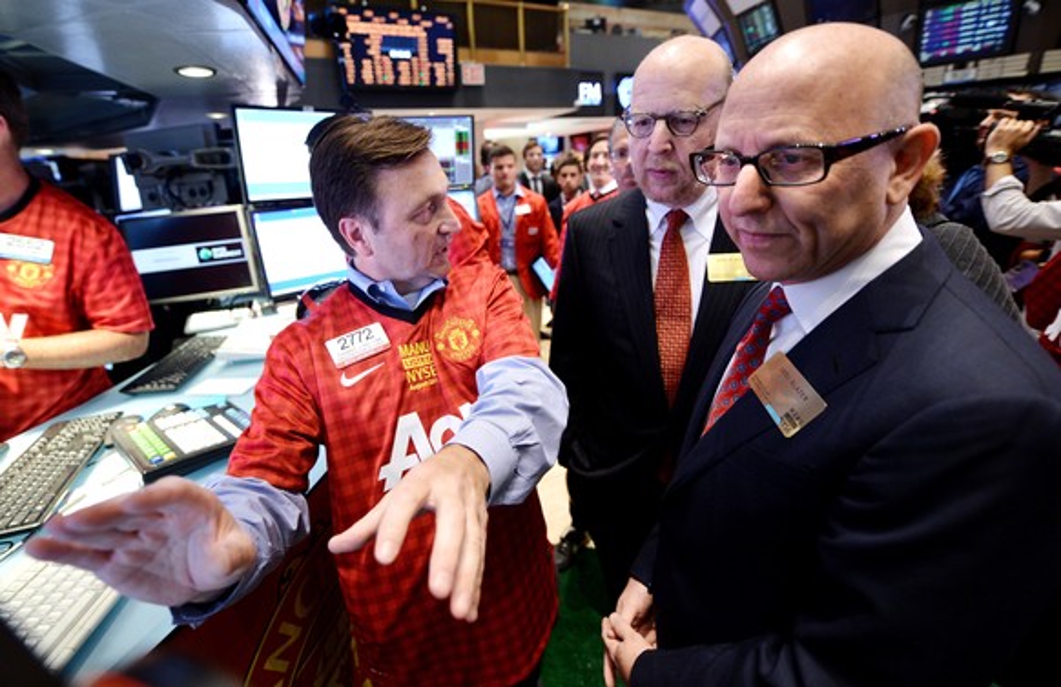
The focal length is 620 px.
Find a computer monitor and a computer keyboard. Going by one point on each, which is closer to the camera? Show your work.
Computer monitor: at (192, 254), depth ≈ 171.1 cm
Computer keyboard: at (175, 367), depth ≈ 154.0 cm
Depths: 154.0 < 171.1
Answer: computer keyboard
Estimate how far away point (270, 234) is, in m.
1.649
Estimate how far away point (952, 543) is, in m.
0.603
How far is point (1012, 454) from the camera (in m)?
0.583
